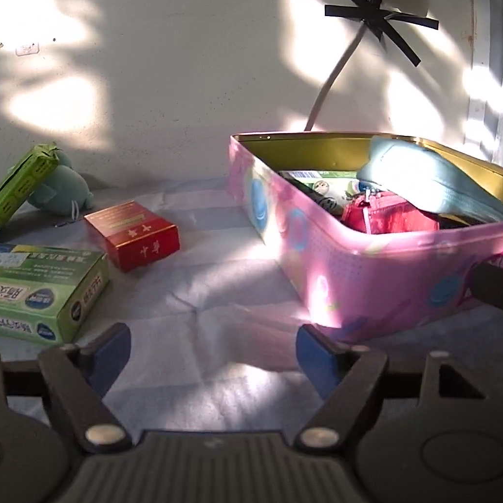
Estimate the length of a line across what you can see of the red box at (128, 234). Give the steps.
True size ≈ 5.6 cm
Endpoints: (104, 243), (167, 221)
Size in pixels = √((167 − 104)² + (243 − 221)²) = 67 px
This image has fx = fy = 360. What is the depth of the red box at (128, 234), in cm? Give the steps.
Distance = focal length × true size ÷ size in pixels = 360 × 5.6 ÷ 67 = 30.1 cm
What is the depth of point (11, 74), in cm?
39.0
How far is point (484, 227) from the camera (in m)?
0.18
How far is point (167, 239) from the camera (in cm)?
29.4
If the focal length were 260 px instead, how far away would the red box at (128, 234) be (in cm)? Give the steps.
Distance = focal length × true size ÷ size in pixels = 260 × 5.6 ÷ 67 = 21.7 cm
